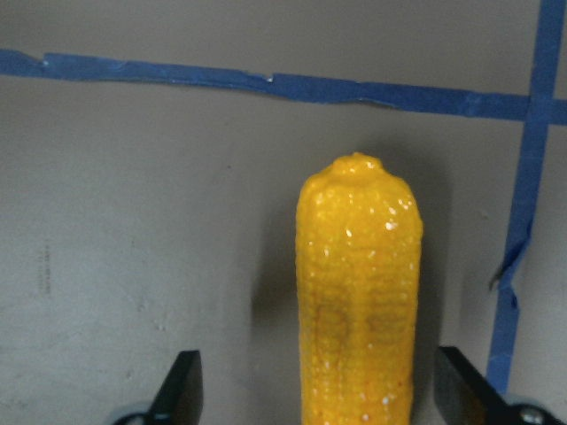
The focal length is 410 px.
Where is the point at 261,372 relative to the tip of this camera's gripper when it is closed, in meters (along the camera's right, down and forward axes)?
(-0.022, 0.006, 0.006)

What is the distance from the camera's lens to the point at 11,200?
0.158 m

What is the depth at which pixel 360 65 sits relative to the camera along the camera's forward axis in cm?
15.2

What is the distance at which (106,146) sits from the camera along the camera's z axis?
156mm

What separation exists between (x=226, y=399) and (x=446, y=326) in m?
0.094

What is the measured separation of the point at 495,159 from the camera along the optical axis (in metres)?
0.156

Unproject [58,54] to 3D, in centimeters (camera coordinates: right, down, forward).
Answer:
(-8.6, -5.8, 15.2)

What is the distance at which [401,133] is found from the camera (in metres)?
0.155

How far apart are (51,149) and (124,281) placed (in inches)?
2.27

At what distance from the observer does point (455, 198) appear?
0.158 meters

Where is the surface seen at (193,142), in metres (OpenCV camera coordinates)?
(-0.036, -0.025, 0.155)

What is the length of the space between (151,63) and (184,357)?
107mm

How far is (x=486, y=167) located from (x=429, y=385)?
0.090 metres

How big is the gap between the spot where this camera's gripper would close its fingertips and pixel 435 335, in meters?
0.049

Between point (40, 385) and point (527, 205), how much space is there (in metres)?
0.208

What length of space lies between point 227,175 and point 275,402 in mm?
94

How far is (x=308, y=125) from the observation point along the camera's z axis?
0.154 metres

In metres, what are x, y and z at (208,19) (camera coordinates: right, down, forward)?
(-0.029, -0.070, 0.150)

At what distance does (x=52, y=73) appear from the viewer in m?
0.152

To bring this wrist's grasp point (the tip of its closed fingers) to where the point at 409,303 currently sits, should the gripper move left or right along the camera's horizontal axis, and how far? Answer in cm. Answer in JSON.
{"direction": "right", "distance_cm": 2.8}

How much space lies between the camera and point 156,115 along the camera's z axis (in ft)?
0.506
